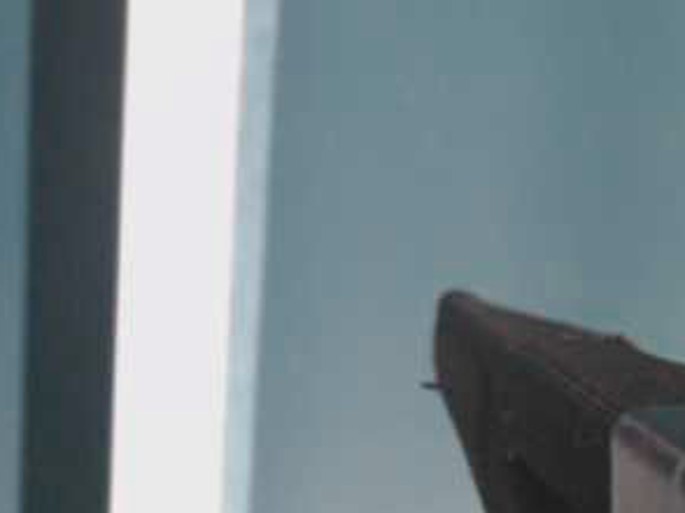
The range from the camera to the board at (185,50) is 0.233 metres.
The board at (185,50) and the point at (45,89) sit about 0.023 metres from each other.
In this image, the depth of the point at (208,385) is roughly 0.242 metres.
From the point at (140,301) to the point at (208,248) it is 0.014 metres.
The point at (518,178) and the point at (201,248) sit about 0.052 metres from each other.
